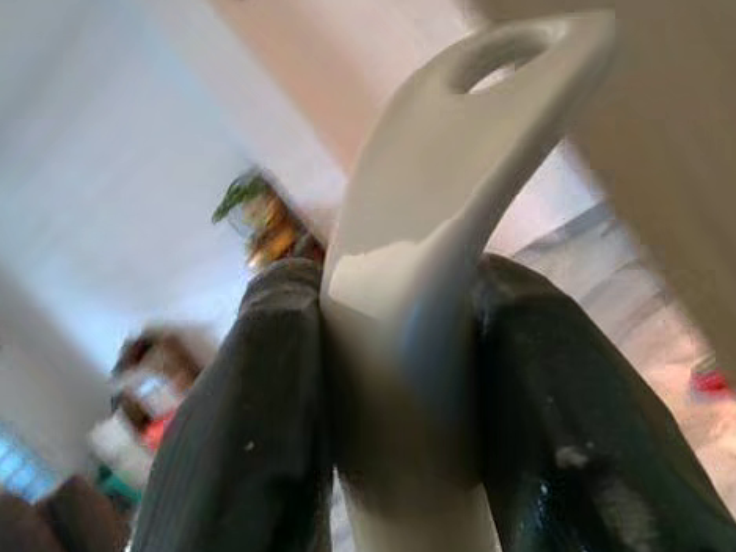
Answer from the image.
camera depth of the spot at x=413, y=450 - 7.5 cm
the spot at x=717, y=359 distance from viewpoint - 71.5 cm
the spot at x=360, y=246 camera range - 7.5 cm
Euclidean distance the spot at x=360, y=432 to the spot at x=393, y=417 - 0.5 cm
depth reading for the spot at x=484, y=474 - 7.7 cm
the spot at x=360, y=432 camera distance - 7.5 cm
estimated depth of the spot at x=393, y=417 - 7.3 cm
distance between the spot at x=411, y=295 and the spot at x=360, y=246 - 1.1 cm
